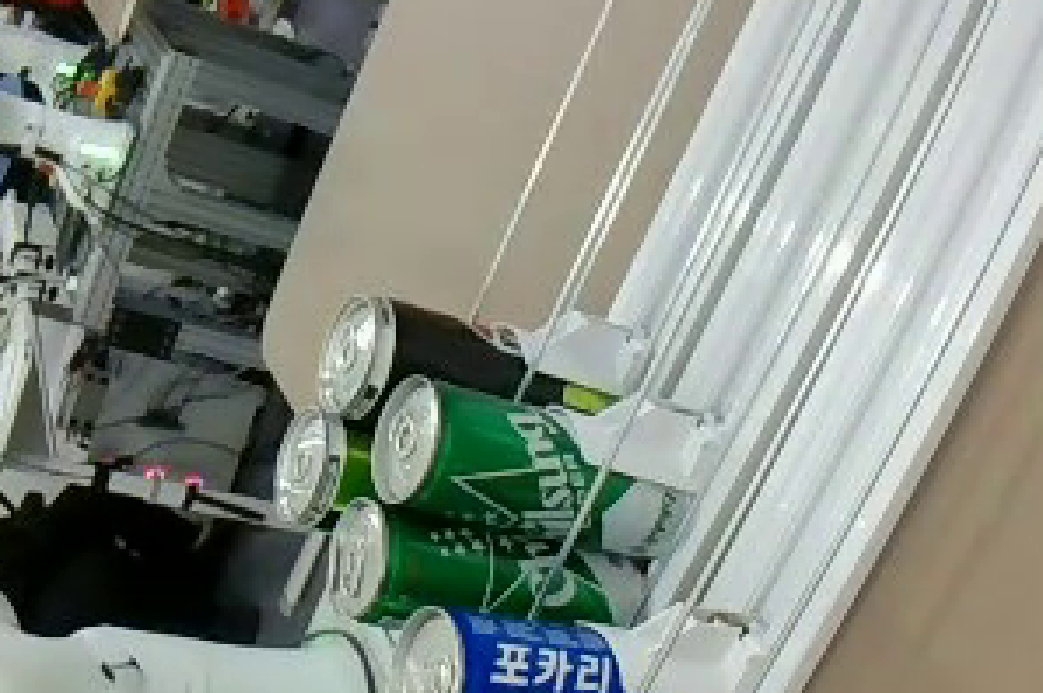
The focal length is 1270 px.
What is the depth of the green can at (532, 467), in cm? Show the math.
Physical span ~ 5.0 cm
Endpoints: (516, 533), (547, 411)
Apparent span = sqrt((547 - 516)**2 + (533 - 411)**2) = 126 px
Distance from the camera = focal length * physical span / apparent span = 1270 * 5.0 / 126 = 50.4 cm
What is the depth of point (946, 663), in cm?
41.9
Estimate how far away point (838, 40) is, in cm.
51.5
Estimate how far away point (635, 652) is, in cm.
46.9
